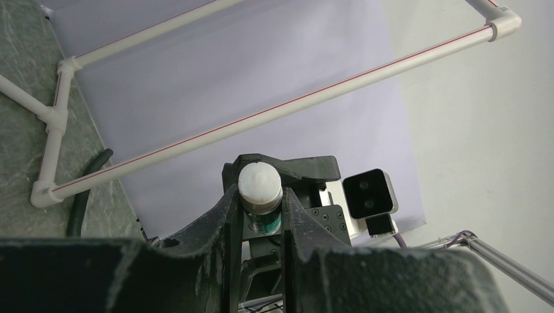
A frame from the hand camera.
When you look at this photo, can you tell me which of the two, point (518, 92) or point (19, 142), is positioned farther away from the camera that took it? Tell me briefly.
Point (518, 92), I'd say.

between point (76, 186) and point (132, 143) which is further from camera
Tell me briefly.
Point (132, 143), I'd say.

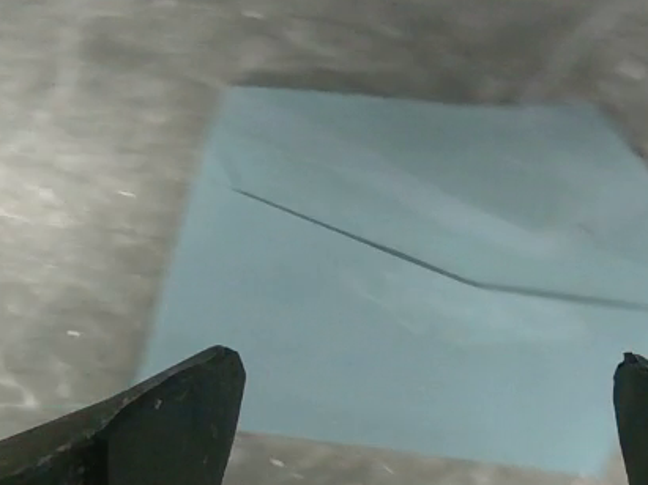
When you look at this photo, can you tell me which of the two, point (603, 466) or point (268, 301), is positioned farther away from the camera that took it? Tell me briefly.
Point (603, 466), I'd say.

